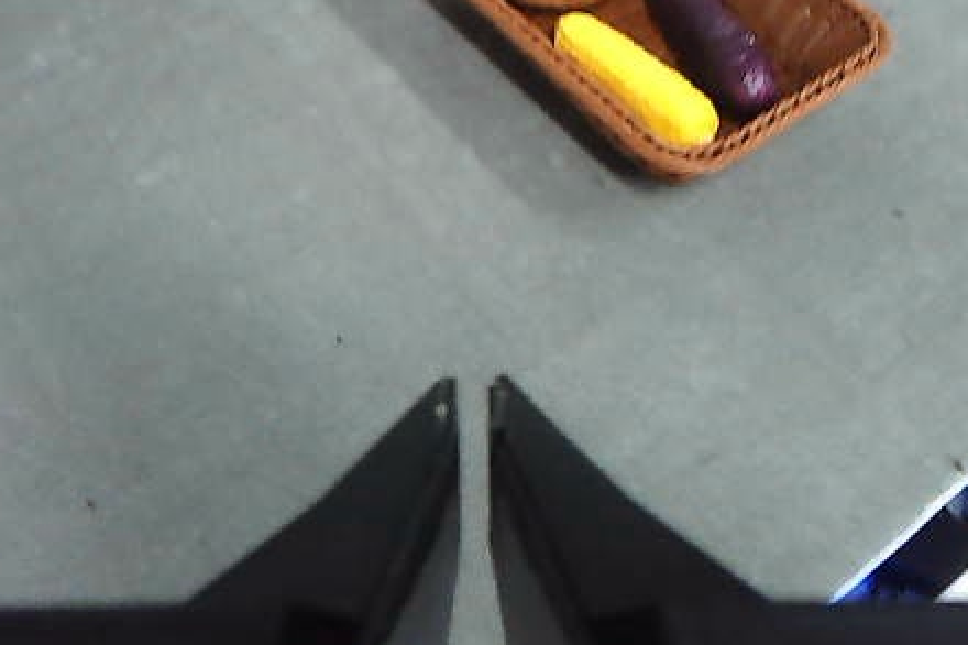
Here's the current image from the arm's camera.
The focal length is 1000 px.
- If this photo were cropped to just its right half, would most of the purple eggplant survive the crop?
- yes
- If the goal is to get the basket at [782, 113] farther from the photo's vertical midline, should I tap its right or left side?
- left
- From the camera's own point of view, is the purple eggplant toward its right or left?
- right
